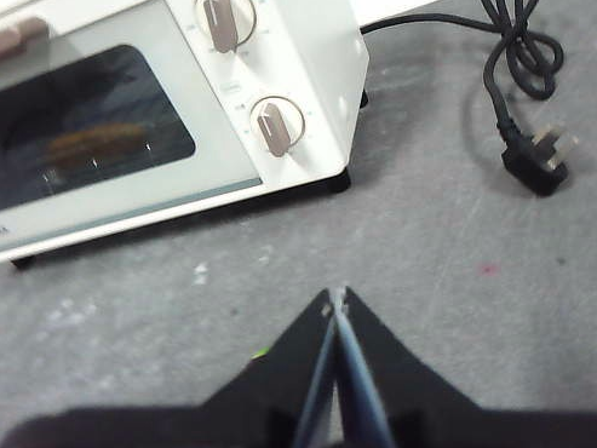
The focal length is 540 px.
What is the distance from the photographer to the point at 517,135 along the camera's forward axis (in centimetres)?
31.7

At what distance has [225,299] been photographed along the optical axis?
0.364 metres

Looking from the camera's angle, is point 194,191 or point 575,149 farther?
point 194,191

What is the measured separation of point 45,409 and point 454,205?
283mm

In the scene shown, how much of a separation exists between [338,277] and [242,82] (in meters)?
0.137

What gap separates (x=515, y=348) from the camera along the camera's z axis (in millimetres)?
247

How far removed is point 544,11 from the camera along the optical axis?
1.714ft

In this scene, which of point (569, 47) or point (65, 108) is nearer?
point (65, 108)

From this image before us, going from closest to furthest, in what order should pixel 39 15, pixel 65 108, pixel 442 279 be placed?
1. pixel 442 279
2. pixel 39 15
3. pixel 65 108

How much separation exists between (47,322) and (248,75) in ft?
0.813

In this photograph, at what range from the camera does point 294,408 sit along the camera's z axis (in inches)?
3.16

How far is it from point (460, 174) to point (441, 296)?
0.113m

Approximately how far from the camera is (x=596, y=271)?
0.260 m

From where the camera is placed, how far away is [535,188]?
1.043ft

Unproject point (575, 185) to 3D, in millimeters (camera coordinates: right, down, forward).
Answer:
(164, -22, 313)

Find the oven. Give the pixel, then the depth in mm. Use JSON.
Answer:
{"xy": [147, 90], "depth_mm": 364}

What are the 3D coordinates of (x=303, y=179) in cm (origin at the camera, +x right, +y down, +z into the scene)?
(0.3, -3.1, 38.6)

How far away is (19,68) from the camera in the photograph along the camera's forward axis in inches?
14.41
